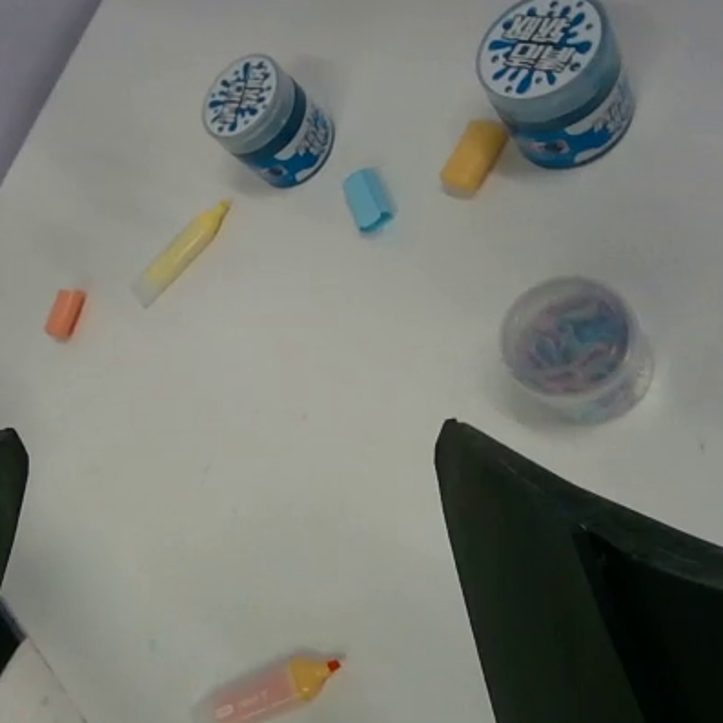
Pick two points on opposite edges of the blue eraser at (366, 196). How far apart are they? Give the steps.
Physical size ≈ 4.0 cm
Opposite edges: (355, 174), (382, 228)
Apparent size = √((382 − 355)² + (228 − 174)²) = 60 px
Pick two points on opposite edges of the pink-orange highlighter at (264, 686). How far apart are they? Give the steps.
Physical size ≈ 2.6 cm
Opposite edges: (257, 669), (276, 714)
Apparent size = √((276 − 257)² + (714 − 669)²) = 49 px
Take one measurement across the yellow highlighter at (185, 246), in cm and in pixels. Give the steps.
Physical size ≈ 10.6 cm
Opposite edges: (138, 298), (229, 201)
Apparent size = √((229 − 138)² + (298 − 201)²) = 133 px
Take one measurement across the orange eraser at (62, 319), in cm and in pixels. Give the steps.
Physical size ≈ 4.3 cm
Opposite edges: (55, 337), (75, 290)
Apparent size = √((75 − 55)² + (337 − 290)²) = 51 px
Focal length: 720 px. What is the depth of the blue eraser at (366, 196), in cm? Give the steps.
Distance from the camera = focal length × physical size ÷ apparent size = 720 × 4.0 ÷ 60 = 48.0 cm
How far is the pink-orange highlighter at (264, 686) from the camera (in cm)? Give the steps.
Distance from the camera = focal length × physical size ÷ apparent size = 720 × 2.6 ÷ 49 = 38.2 cm
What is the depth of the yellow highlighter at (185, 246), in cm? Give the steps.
Distance from the camera = focal length × physical size ÷ apparent size = 720 × 10.6 ÷ 133 = 57.4 cm
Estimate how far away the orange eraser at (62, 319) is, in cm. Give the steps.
Distance from the camera = focal length × physical size ÷ apparent size = 720 × 4.3 ÷ 51 = 60.7 cm
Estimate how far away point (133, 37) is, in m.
0.697
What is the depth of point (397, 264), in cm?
44.4
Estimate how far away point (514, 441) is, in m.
0.370
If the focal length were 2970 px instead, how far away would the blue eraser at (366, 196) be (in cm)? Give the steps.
Distance from the camera = focal length × physical size ÷ apparent size = 2970 × 4.0 ÷ 60 = 198.0 cm
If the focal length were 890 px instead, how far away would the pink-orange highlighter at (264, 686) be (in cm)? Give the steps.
Distance from the camera = focal length × physical size ÷ apparent size = 890 × 2.6 ÷ 49 = 47.2 cm
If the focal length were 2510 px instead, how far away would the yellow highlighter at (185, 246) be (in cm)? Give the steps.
Distance from the camera = focal length × physical size ÷ apparent size = 2510 × 10.6 ÷ 133 = 200.0 cm
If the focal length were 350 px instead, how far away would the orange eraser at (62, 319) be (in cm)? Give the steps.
Distance from the camera = focal length × physical size ÷ apparent size = 350 × 4.3 ÷ 51 = 29.5 cm
